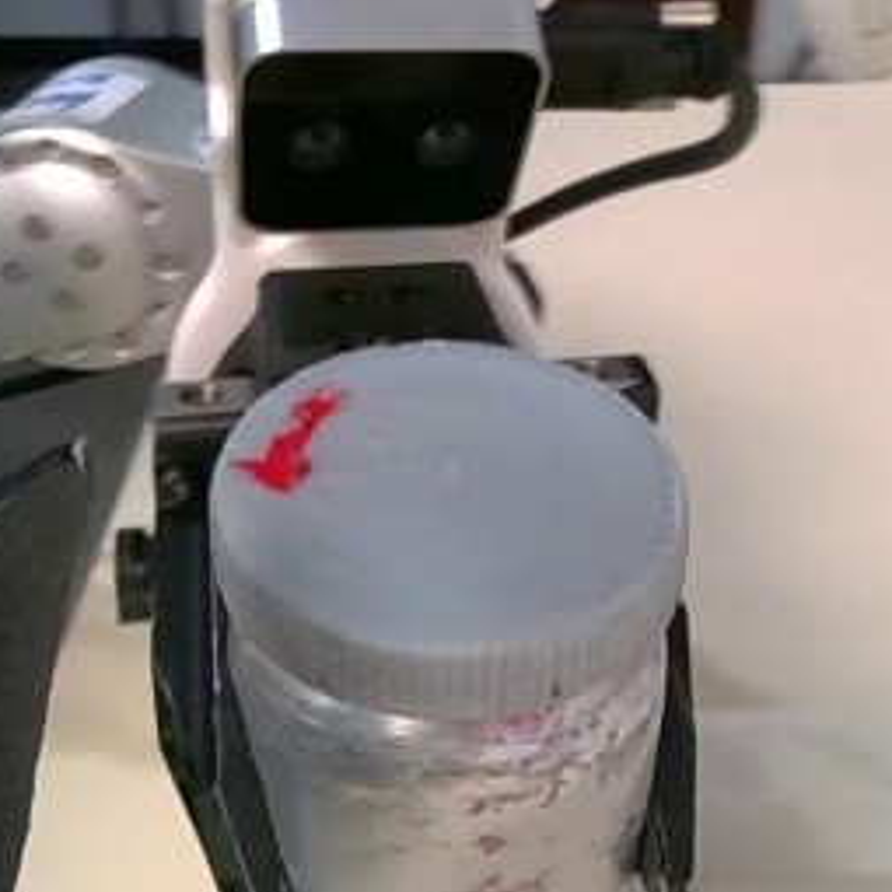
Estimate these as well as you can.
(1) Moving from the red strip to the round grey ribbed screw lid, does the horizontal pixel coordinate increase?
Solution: Yes
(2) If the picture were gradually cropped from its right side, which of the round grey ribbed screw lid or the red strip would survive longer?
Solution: The red strip
